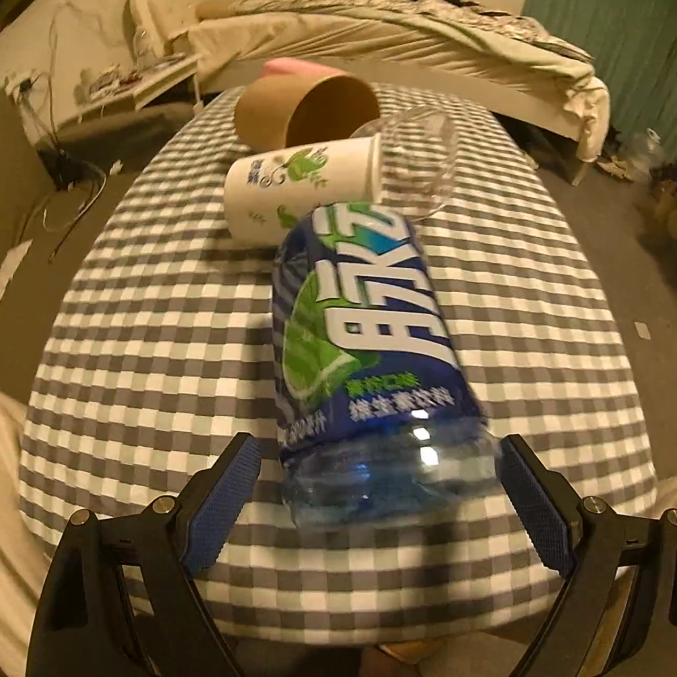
Reading the photo row by row from the bottom, which of the bottle at pixel [382, 425] or the brown paper cup at pixel [281, 111] would you reach first?
the bottle
If your eyes travel down the frame, which of the brown paper cup at pixel [281, 111] or the bottle at pixel [382, 425] is the final one they meet?
the bottle
Suppose one were moved onto the camera's line of sight to the other, both keeping their distances. Which of the white cup at pixel [270, 191] or the bottle at pixel [382, 425] would be blocked?
the white cup
If the white cup at pixel [270, 191] and the bottle at pixel [382, 425] traded places, would the bottle at pixel [382, 425] then be on the right or left of the white cup at pixel [270, 191] in the photo?
left
Does nudging the white cup at pixel [270, 191] toward the left edge of the picture mean closing in on the bottle at pixel [382, 425] sideways?
no
